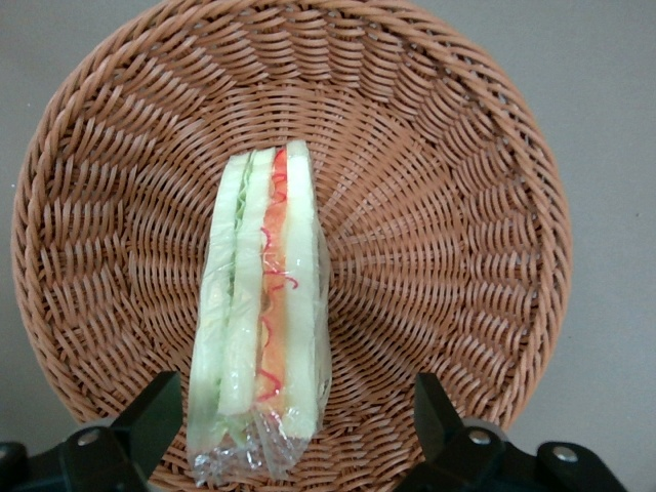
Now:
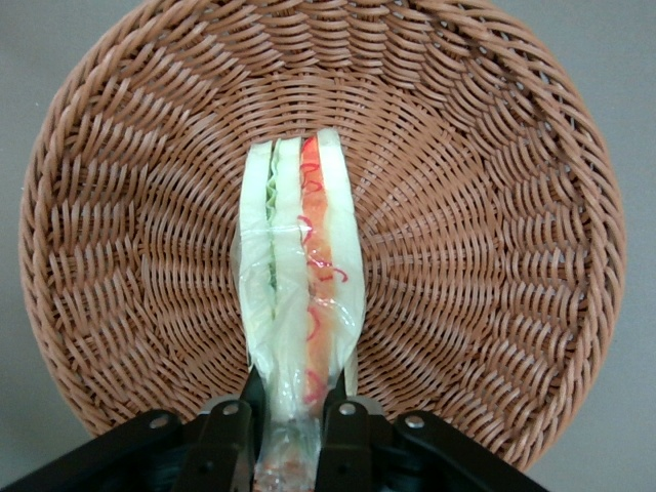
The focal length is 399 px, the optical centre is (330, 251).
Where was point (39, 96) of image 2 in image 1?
[31, 97]
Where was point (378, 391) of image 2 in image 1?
[352, 382]
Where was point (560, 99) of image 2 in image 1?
[515, 118]
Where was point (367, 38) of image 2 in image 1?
[345, 55]
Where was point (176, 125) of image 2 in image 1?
[165, 129]
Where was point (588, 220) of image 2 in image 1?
[540, 227]
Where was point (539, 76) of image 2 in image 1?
[498, 96]
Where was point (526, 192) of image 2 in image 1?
[487, 199]
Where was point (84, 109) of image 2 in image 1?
[78, 113]
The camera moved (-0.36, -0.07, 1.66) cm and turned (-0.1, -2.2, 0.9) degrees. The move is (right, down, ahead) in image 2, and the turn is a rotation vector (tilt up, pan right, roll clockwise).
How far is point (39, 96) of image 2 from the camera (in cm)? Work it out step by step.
Match in image 1: (31, 97)
Lens distortion: small
With the camera's turn undone = (31, 97) rotated by (0.1, 2.2, -0.9) degrees = (52, 105)
Parallax in x = 52 - 39 = 13 px
Pixels from centre = 52 - 330 = -278 px
Depth = (focal length * move right - pixels from centre * move ahead) / parallax = (399 * (-0.36) - (-278) * 1.66) / 13 = (-143.64 - (-461.48)) / 13 = 317.84 / 13 = 24.4 cm
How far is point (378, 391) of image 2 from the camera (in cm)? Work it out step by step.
Match in image 1: (352, 382)
Lens distortion: small
With the camera's turn undone = (352, 382) rotated by (0.1, 2.2, -0.9) degrees = (369, 381)
Parallax in y = 381 - 391 = -10 px
Pixels from centre = 381 - 251 = 130 px
Depth = (focal length * move down - pixels from centre * move ahead) / parallax = (399 * (-0.07) - 130 * 1.66) / (-10) = (-27.93 - 215.8) / (-10) = -243.73 / (-10) = 24.4 cm
